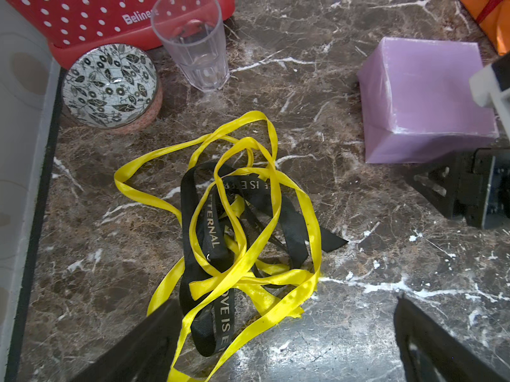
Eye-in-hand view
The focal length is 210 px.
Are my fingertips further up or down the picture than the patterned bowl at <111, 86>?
Down
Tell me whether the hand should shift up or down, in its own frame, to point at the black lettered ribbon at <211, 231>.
Down
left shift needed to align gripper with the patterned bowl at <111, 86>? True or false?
True
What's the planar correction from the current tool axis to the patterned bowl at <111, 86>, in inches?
10.0 in left, 2.9 in up
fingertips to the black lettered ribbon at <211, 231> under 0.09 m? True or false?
False
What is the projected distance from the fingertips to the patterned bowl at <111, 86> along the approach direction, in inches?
10.9 in
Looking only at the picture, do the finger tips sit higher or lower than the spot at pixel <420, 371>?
Higher
